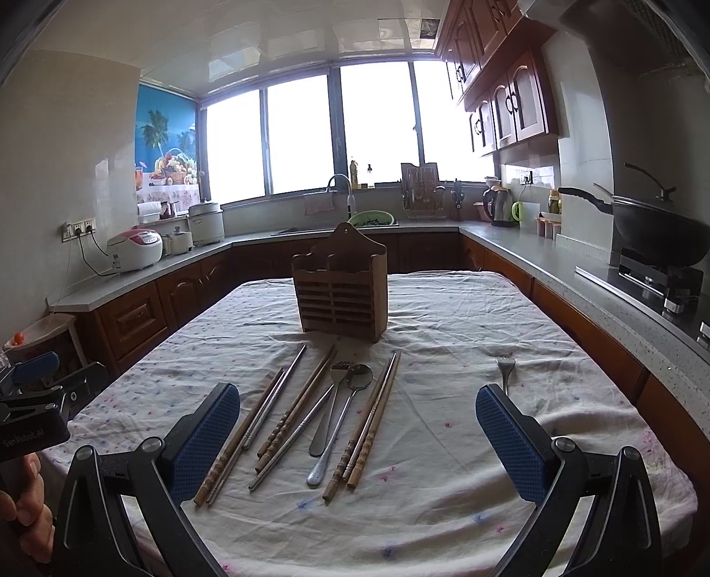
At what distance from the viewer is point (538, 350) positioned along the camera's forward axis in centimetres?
35.8

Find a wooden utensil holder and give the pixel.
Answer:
[340, 285]

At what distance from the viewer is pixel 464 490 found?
17.5 cm

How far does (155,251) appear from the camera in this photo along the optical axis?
48.19 inches

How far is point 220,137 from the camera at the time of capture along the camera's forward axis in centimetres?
222.5

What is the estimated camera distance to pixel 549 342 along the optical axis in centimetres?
37.2

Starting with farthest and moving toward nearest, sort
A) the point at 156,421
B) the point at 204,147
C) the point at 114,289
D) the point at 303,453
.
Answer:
1. the point at 204,147
2. the point at 114,289
3. the point at 156,421
4. the point at 303,453

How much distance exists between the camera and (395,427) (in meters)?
0.265

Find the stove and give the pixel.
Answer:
(650,293)

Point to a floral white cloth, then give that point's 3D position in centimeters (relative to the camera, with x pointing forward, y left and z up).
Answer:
[443,337], at (43.9, -14.3, -7.8)

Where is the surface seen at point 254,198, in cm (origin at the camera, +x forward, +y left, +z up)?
(234.2, 89.9, 81.4)

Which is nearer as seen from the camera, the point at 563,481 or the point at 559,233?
the point at 563,481

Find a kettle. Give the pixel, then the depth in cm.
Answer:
(500, 208), 148.3 cm

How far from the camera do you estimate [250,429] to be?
268 millimetres

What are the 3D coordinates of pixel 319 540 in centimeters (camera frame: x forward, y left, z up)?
(14.6, 2.7, -18.6)

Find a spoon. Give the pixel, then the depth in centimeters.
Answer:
(342,419), 28.2 centimeters

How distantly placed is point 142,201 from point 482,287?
2197 millimetres

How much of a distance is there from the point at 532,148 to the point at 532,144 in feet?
0.368

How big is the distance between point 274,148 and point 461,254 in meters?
1.849

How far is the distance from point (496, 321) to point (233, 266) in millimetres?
1676

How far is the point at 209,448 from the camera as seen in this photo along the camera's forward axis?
74 mm

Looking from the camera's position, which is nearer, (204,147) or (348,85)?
(348,85)
